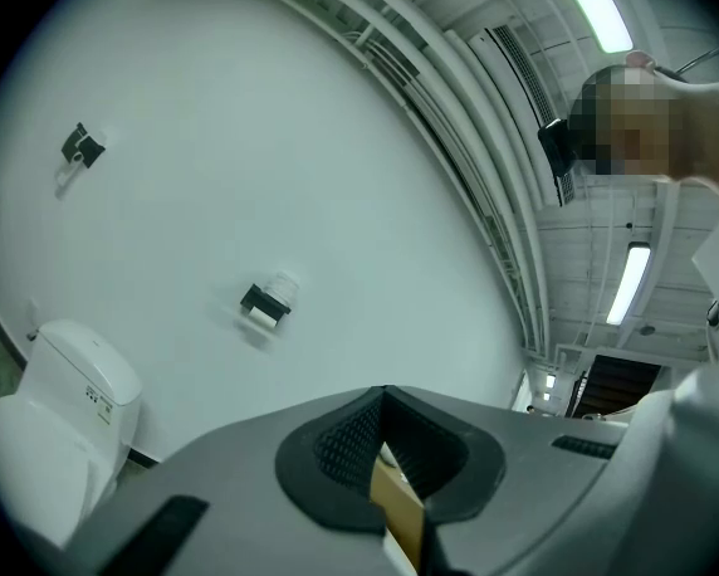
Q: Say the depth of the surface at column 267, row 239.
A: About 724 mm.
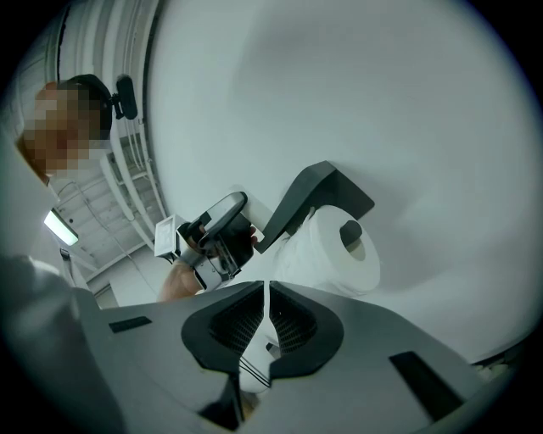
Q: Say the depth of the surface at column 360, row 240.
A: About 116 mm.
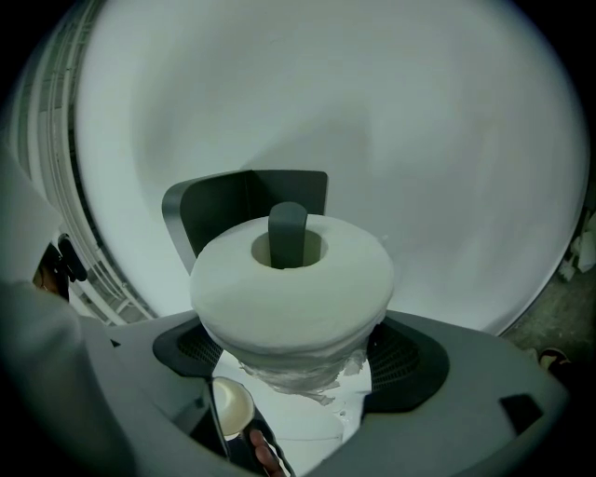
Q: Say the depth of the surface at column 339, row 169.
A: About 123 mm.
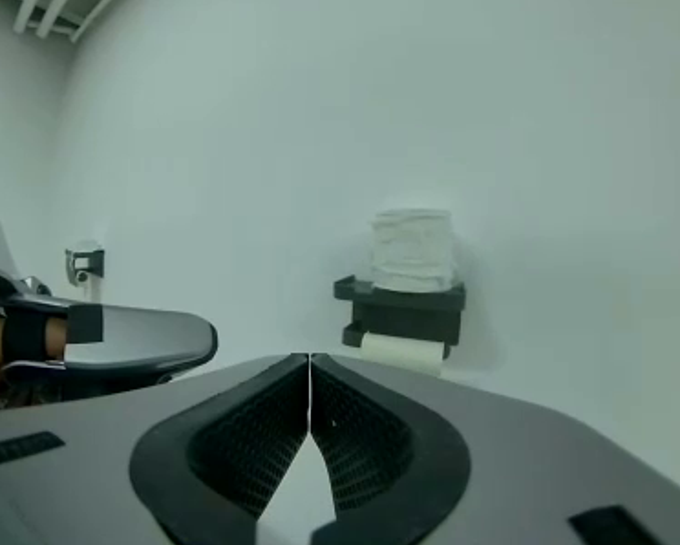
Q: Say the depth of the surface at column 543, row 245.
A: About 345 mm.
